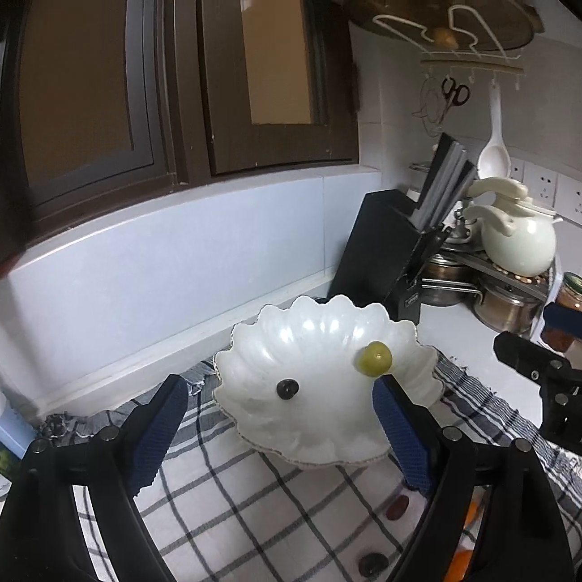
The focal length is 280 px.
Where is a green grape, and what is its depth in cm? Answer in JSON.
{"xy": [374, 356], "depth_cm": 34.7}
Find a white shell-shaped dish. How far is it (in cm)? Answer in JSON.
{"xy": [319, 425], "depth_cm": 31.2}
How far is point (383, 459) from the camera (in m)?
0.268
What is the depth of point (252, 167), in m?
0.424
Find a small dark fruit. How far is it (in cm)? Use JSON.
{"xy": [287, 388], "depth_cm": 34.0}
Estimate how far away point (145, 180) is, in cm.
39.0
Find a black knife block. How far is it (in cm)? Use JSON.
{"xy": [382, 251], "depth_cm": 37.8}
